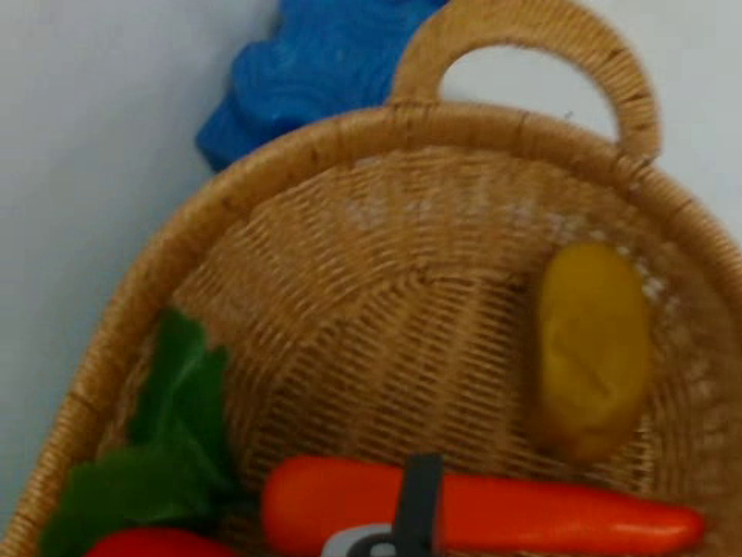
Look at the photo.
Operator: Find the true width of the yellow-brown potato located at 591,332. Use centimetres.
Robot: That'd be about 4.3 cm.
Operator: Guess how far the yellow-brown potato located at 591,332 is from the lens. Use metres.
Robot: Around 0.360 m.
